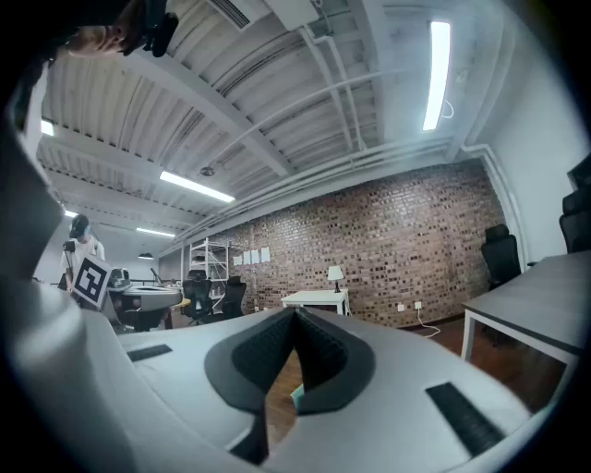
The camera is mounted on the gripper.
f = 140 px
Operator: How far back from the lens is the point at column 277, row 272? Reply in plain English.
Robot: In camera coordinates, the point at column 277, row 272 has a depth of 2.485 metres.
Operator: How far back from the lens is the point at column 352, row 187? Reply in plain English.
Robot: In camera coordinates, the point at column 352, row 187 has a depth of 2.111 metres.
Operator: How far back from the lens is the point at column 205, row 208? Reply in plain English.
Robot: In camera coordinates, the point at column 205, row 208 has a depth of 3.282 metres.
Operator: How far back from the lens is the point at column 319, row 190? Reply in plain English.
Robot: In camera coordinates, the point at column 319, row 190 has a depth of 2.362 metres.
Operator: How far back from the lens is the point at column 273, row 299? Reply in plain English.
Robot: In camera coordinates, the point at column 273, row 299 has a depth of 2.418 metres.
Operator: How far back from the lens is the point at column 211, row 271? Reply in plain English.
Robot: In camera coordinates, the point at column 211, row 271 has a depth of 3.150 metres.
